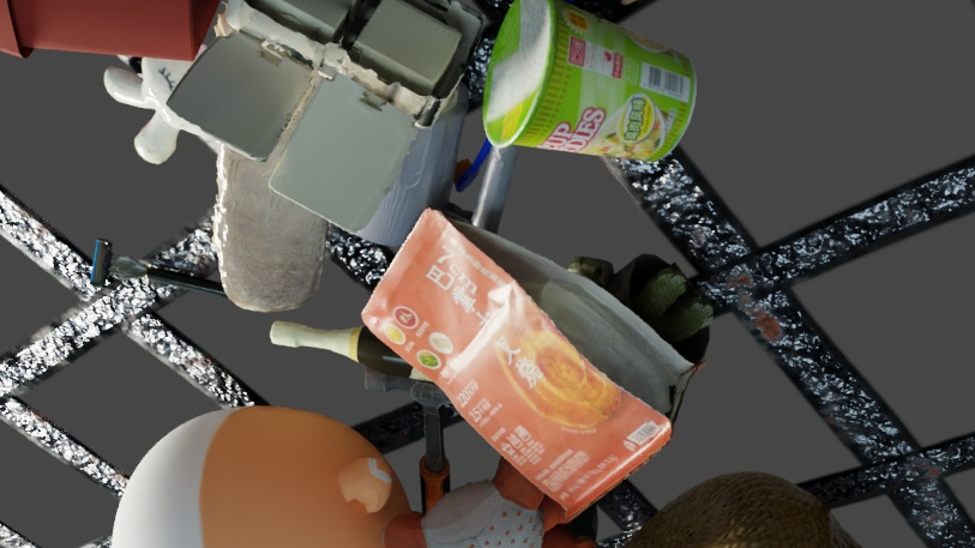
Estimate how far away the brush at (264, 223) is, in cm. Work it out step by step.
Opposite edges: (269, 152), (269, 313)
True size across the view ≈ 11.6 cm
Size in pixels = 313 − 152 = 161 px
Focal length ≈ 1100 px
Distance = focal length × true size ÷ size in pixels = 1100 × 11.6 ÷ 161 = 79.3 cm
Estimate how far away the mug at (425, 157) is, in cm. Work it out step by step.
Opposite edges: (463, 87), (368, 242)
True size across the view ≈ 12.5 cm
Size in pixels = √((463 − 368)² + (242 − 87)²) = 182 px
Distance = focal length × true size ÷ size in pixels = 1100 × 12.5 ÷ 182 = 75.5 cm
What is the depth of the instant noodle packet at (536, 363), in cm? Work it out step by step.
Opposite edges: (408, 235), (649, 459)
True size across the view ≈ 23.5 cm
Size in pixels = √((649 − 408)² + (459 − 235)²) = 329 px
Distance = focal length × true size ÷ size in pixels = 1100 × 23.5 ÷ 329 = 78.6 cm
